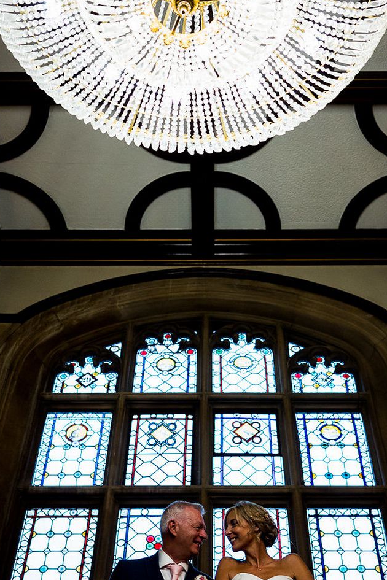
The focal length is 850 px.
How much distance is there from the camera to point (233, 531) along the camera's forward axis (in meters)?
3.66

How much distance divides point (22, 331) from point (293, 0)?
13.2ft

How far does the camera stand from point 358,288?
7.30m

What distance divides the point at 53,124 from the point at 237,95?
10.4 feet

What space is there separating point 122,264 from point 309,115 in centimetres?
371

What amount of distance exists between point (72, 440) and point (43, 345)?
95 centimetres

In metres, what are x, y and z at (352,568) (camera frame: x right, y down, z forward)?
(1.05, 1.85, 5.56)

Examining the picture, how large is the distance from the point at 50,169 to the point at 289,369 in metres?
2.63

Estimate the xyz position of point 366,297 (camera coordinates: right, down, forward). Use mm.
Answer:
(1477, 68, 7212)

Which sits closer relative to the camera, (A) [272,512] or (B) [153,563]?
(B) [153,563]

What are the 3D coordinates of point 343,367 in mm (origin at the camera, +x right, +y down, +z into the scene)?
(1229, 636, 6929)

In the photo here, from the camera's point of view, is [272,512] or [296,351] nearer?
[272,512]

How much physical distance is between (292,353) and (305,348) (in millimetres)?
124

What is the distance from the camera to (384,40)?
636cm

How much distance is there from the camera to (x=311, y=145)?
279 inches

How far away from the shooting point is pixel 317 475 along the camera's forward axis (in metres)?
6.09

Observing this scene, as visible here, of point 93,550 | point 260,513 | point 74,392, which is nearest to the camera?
point 260,513

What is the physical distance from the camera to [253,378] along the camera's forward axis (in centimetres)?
684

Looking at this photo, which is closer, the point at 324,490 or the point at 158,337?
the point at 324,490

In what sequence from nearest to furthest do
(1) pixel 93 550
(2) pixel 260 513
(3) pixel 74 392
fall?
(2) pixel 260 513 < (1) pixel 93 550 < (3) pixel 74 392

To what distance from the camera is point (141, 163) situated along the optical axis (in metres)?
7.21

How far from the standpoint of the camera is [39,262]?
753 centimetres

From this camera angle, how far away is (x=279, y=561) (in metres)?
3.60
